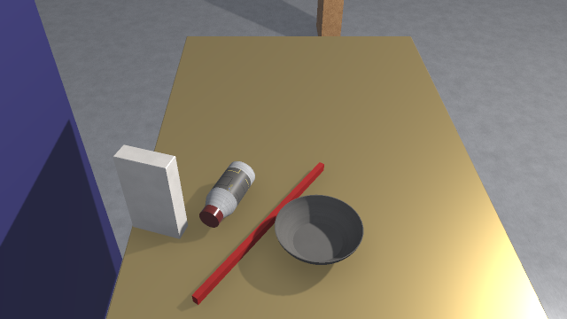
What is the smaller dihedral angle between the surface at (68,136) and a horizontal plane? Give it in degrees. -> 90
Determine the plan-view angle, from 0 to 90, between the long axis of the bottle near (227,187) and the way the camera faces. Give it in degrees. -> 22
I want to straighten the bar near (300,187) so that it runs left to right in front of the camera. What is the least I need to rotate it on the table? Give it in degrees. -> 56
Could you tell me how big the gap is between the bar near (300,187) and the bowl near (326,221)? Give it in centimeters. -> 2
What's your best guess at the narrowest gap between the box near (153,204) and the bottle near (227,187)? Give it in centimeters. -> 2
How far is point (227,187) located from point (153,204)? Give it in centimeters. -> 10
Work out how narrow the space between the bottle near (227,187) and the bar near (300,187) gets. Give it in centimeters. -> 4
